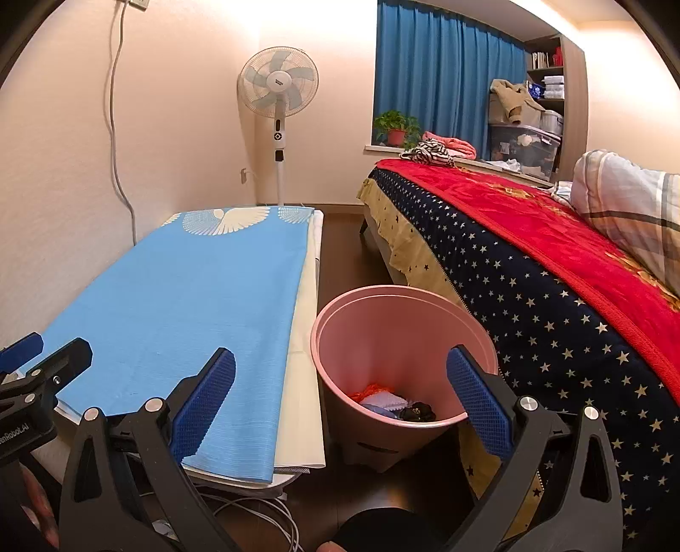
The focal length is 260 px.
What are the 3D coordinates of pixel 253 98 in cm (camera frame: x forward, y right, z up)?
(111.4, -46.5, 98.1)

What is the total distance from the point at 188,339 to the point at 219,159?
103.4 centimetres

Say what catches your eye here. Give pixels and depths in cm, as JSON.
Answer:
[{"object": "bed", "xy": [552, 271], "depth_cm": 22.0}, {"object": "pink bin", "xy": [404, 339], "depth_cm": 43.9}]

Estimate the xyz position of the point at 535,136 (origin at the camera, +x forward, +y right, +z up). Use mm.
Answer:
(1509, 1672, 1219)

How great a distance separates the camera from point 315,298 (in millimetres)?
371

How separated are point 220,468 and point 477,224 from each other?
456mm

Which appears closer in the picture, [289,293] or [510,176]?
[289,293]

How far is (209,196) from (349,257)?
71.9 centimetres

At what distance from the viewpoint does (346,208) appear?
1796mm

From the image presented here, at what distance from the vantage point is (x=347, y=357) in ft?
1.404

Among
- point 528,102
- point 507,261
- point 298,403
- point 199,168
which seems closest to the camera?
point 298,403

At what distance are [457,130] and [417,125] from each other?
61.0 cm

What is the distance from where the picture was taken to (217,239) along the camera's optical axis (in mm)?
552

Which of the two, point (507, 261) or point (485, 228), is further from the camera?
point (485, 228)

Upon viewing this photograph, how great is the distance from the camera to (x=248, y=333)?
297mm

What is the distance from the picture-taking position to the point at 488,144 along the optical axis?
2049 millimetres

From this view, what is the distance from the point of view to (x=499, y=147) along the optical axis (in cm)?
193.2

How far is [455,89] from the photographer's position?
179.4 centimetres
